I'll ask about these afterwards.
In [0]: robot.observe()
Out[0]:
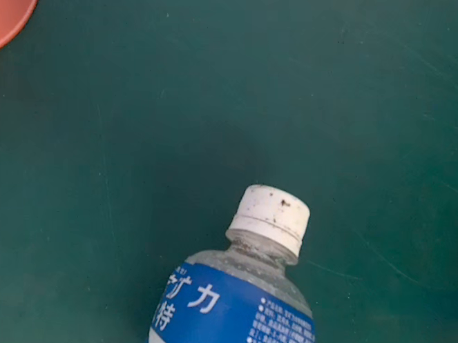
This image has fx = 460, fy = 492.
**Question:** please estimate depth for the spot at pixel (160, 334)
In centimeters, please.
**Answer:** 17.4cm

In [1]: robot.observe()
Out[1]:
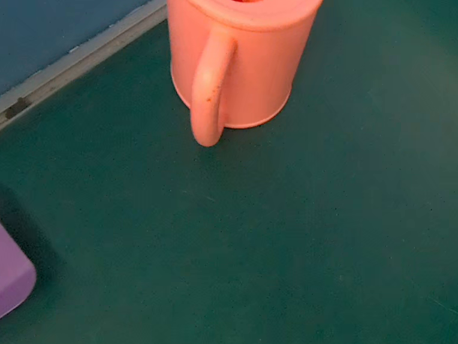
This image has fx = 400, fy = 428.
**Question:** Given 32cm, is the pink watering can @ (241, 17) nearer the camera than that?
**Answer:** yes

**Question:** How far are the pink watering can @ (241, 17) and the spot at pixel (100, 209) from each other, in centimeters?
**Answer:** 15.6cm

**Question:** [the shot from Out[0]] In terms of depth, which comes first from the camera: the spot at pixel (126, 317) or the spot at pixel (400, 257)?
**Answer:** the spot at pixel (126, 317)

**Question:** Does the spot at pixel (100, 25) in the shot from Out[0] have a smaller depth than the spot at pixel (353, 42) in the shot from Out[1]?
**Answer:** yes

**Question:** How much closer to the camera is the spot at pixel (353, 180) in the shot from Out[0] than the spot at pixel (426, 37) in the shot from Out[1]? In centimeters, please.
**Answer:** 11.4cm

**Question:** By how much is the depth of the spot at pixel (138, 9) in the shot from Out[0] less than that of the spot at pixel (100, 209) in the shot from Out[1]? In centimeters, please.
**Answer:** 5.9cm

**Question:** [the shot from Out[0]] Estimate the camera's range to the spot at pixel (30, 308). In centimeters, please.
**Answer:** 20.4cm

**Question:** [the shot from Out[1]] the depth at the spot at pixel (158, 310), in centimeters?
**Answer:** 28.5cm

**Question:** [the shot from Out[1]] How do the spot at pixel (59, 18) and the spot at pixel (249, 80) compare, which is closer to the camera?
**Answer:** the spot at pixel (249, 80)

